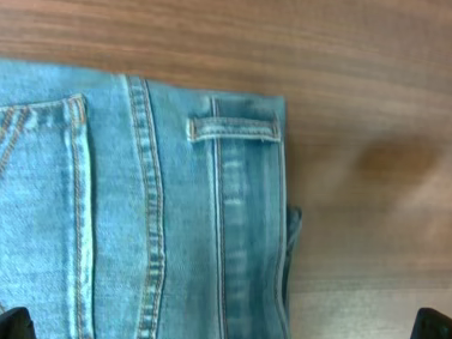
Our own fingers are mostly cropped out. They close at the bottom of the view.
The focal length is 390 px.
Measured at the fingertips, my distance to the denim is 16.9 centimeters.
